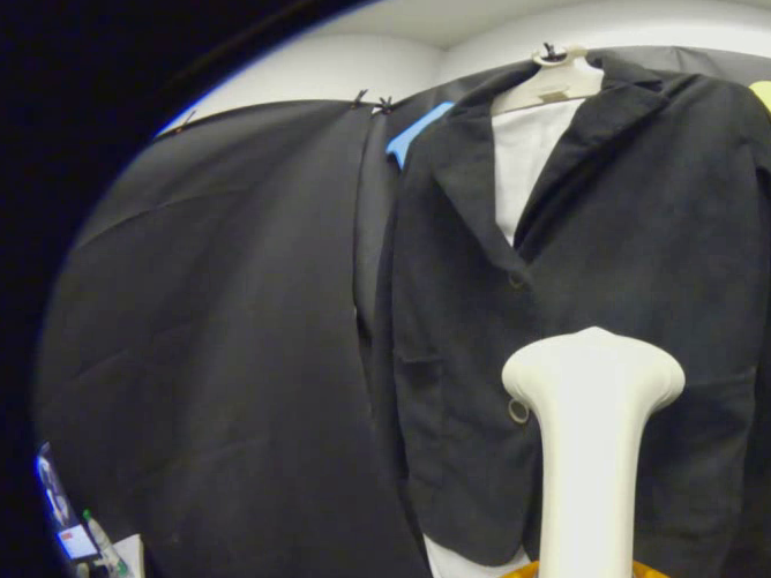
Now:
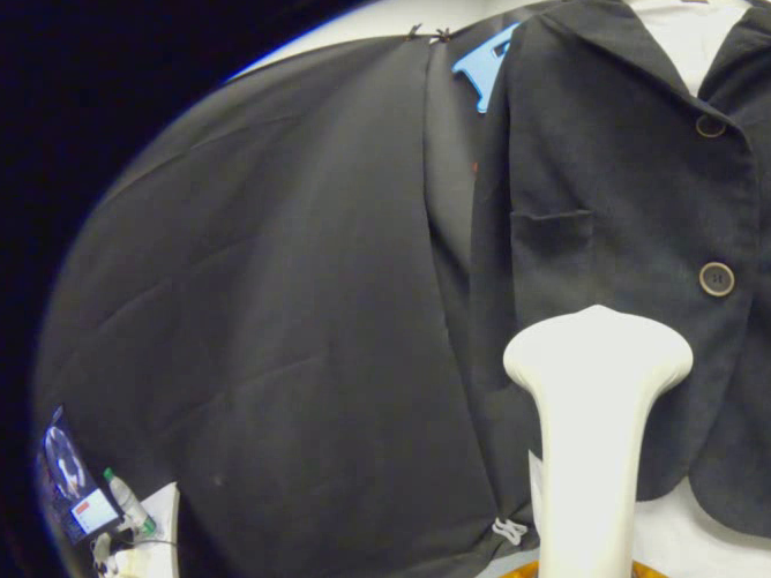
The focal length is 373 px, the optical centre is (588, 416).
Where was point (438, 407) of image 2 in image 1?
[368, 489]
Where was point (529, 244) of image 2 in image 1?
[405, 377]
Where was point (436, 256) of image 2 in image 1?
[364, 354]
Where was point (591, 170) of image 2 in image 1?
[440, 318]
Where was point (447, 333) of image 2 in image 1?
[374, 422]
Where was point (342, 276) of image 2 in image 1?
[283, 366]
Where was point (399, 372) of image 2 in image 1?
[333, 456]
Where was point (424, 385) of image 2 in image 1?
[355, 469]
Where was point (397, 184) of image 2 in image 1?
[331, 278]
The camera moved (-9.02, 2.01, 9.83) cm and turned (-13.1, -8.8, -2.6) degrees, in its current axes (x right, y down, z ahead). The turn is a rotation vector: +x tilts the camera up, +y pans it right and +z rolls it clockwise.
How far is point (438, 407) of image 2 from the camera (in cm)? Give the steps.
Match in image 1: (368, 489)
Lens distortion: too large to triangulate
Depth by eye ≈ 98.1 cm
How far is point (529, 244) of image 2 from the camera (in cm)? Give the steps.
Match in image 1: (405, 377)
Lens distortion: too large to triangulate
Depth by eye ≈ 28.1 cm
